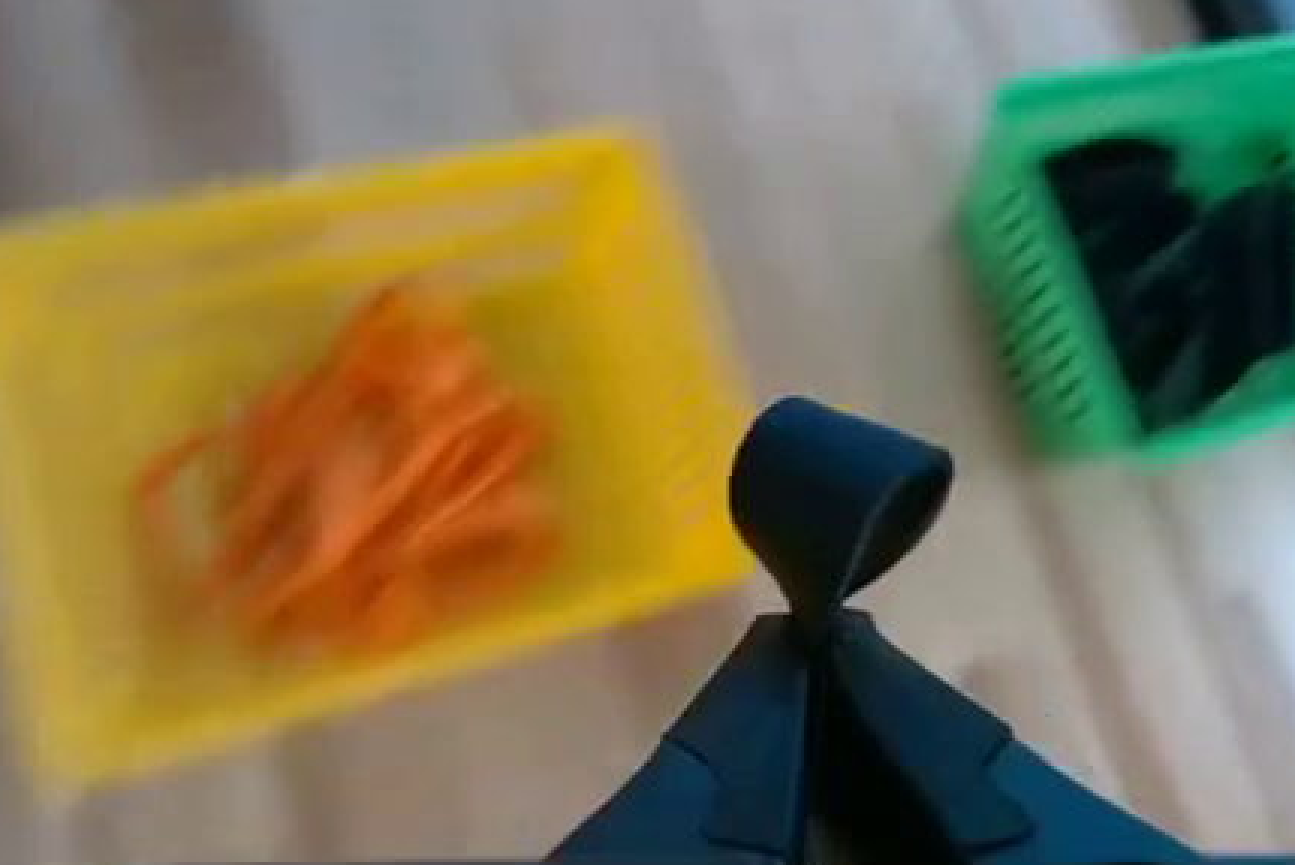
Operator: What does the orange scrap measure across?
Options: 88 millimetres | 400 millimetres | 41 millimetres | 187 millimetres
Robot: 88 millimetres
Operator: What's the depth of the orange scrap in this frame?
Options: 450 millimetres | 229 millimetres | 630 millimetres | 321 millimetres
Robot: 229 millimetres
